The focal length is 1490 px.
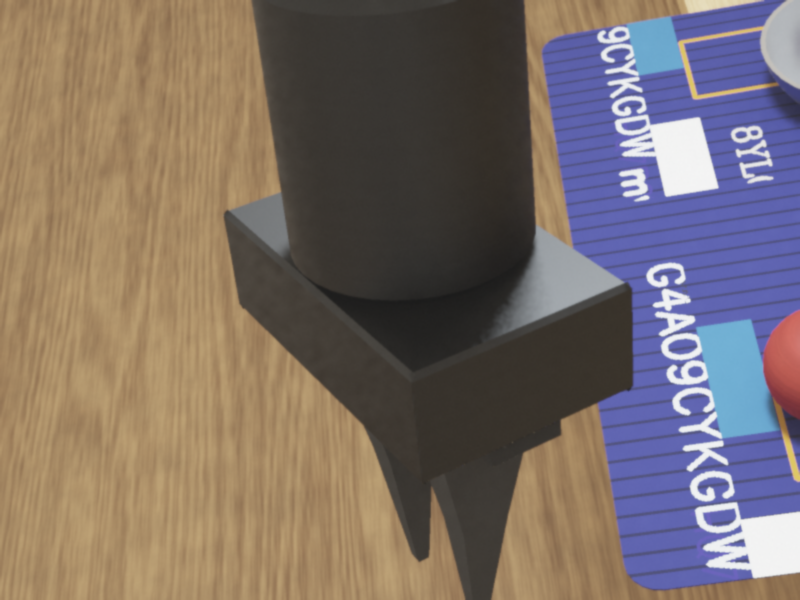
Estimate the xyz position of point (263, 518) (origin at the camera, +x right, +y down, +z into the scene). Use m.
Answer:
(-0.161, 0.258, 1.757)

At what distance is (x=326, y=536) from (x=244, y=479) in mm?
142

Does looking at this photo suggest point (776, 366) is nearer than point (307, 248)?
No

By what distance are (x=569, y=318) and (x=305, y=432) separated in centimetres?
151.7

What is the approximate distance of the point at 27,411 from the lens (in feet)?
6.384

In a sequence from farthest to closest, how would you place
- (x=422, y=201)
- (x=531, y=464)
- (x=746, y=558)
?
(x=531, y=464)
(x=746, y=558)
(x=422, y=201)

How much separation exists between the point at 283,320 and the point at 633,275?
0.527 metres

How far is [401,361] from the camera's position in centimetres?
32.1

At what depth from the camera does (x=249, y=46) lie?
2397 mm

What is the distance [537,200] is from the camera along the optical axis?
203.2cm

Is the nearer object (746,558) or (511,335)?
(511,335)

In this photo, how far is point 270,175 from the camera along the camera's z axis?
7.128ft

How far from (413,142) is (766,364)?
49.3 cm

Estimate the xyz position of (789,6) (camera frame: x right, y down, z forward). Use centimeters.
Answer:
(24.9, -18.8, 95.1)

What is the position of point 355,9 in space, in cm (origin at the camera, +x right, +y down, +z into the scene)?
(-0.9, -5.9, 30.1)

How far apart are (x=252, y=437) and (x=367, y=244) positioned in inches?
60.43

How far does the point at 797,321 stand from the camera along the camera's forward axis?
759mm

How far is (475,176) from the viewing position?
0.324 meters

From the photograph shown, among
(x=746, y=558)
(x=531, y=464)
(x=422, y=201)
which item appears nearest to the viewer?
(x=422, y=201)

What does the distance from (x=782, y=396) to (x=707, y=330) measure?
0.287ft

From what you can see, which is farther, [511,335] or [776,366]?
[776,366]

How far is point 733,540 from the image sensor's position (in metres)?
0.742

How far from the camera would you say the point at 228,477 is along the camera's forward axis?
1808 mm
